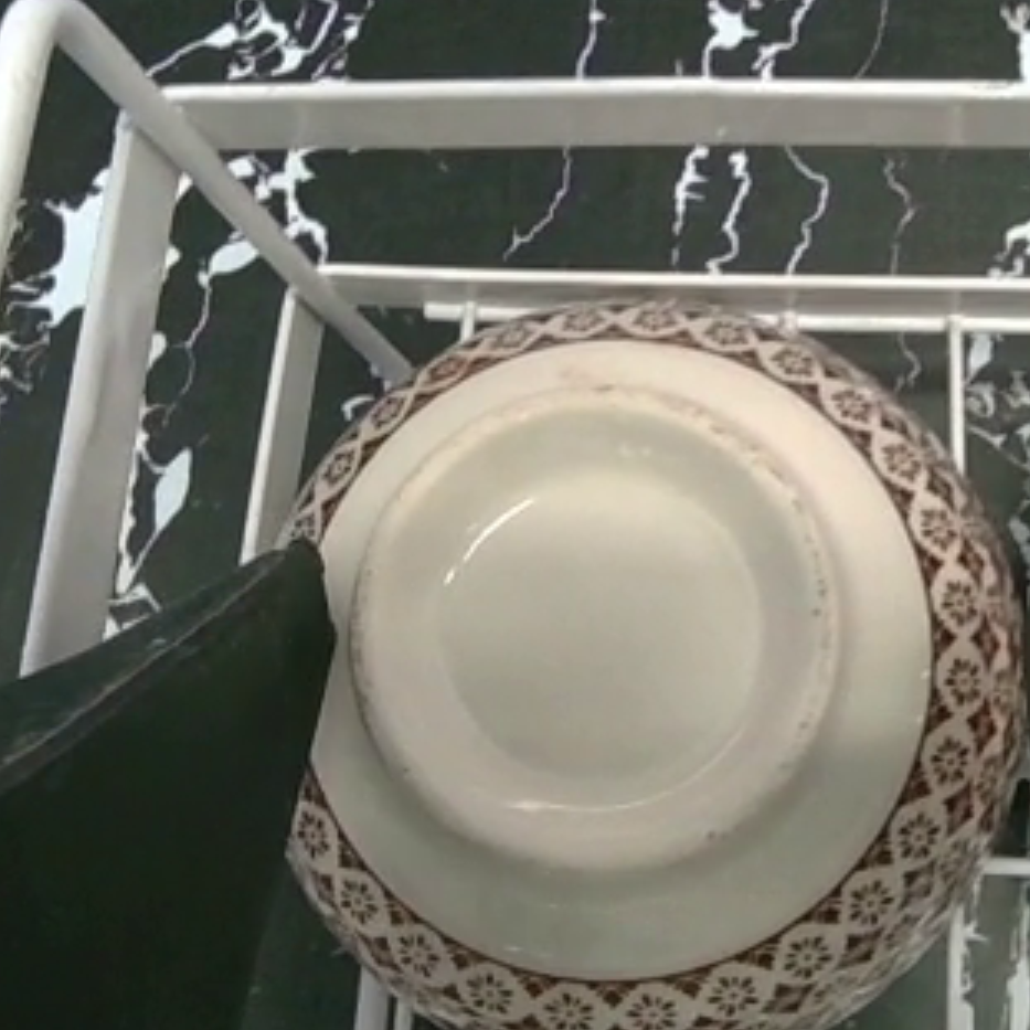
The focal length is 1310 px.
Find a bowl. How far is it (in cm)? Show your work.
Position in the image: (677, 720)
Edges: (329, 696), (1018, 682)
Apparent size = √((1018 - 329)² + (696 - 682)²) = 689 px
True size ≈ 7.6 cm
Depth = focal length · true size / apparent size = 1310 · 7.6 / 689 = 14.4 cm
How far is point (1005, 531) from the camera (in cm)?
24.7
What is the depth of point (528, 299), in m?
0.22
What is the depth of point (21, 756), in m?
0.09
